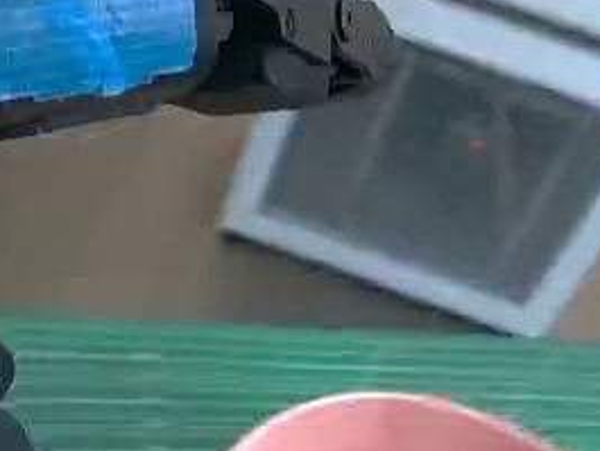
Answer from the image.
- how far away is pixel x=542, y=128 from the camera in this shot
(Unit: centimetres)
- 144.1 cm.
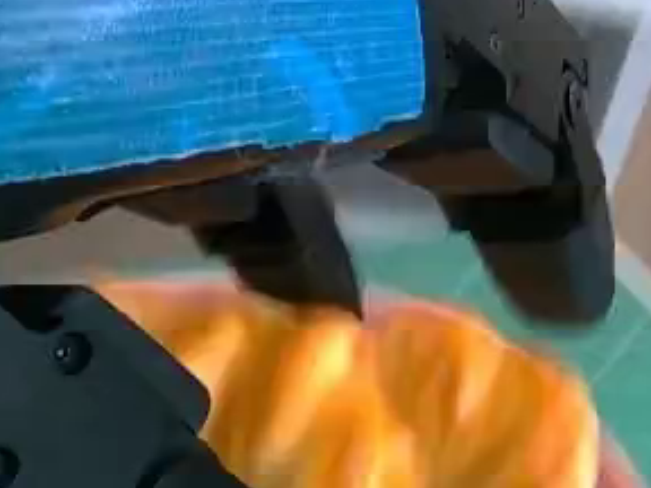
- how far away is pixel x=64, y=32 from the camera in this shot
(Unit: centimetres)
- 6.2 cm.
